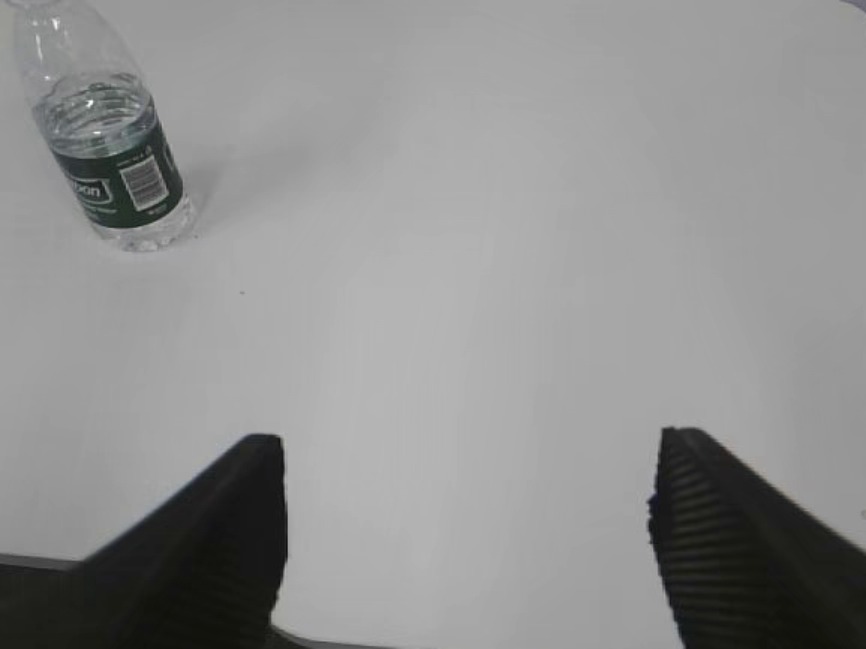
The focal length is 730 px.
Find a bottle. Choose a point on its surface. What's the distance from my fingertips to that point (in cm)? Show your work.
Where the fingertips would meet: at (476, 486), depth ≈ 12.1 cm
Bottle: at (108, 144), depth ≈ 37.7 cm
Ahead = object depth - fingertip depth = 37.7 - 12.1 = 25.6 cm
Right of the fingertips ≈ -18.9 cm
Down from the fingertips ≈ -12.1 cm
Distance = √(ahead² + right² + down²) = √(25.6² + (-18.9)² + (-12.1)²) = 34.0 cm
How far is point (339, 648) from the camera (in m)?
0.324
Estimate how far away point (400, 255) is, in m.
0.452
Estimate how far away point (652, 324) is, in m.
0.435
